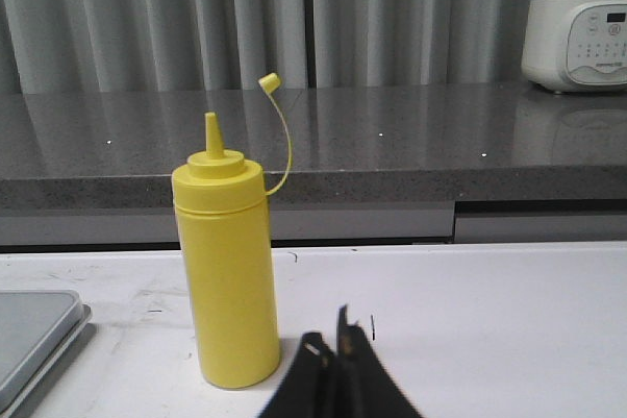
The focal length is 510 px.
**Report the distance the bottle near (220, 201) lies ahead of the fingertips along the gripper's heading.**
21.3 centimetres

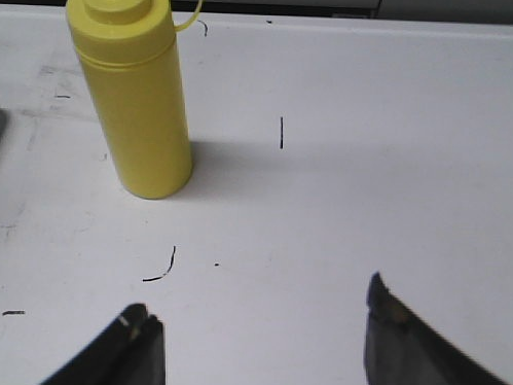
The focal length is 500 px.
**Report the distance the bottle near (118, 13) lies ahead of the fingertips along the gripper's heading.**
20.1 centimetres

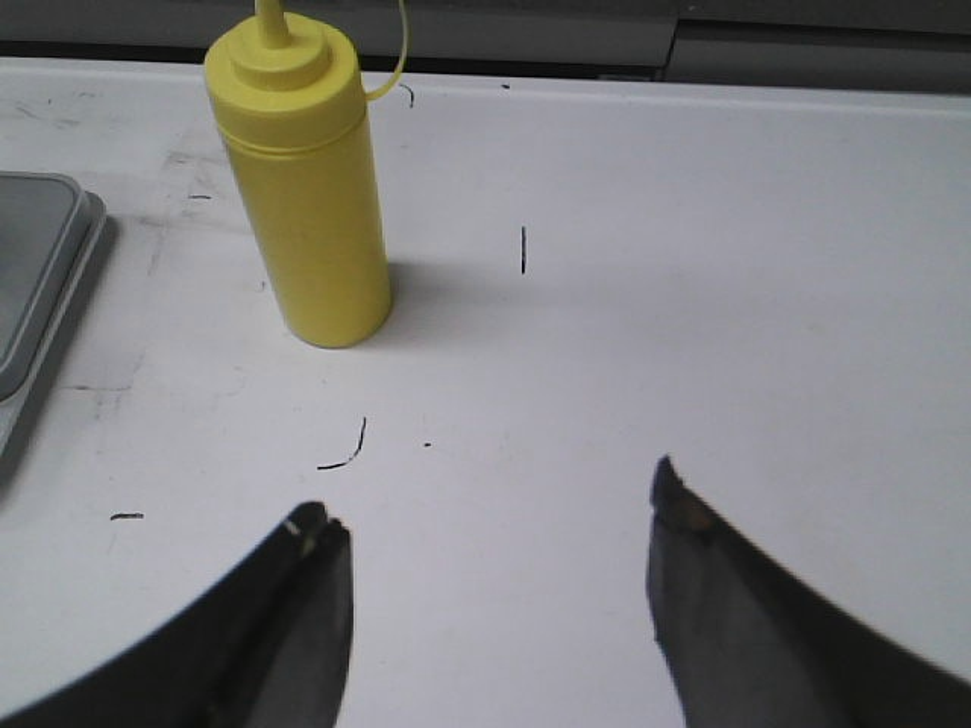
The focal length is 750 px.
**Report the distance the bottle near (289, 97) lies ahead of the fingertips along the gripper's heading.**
20.1 centimetres

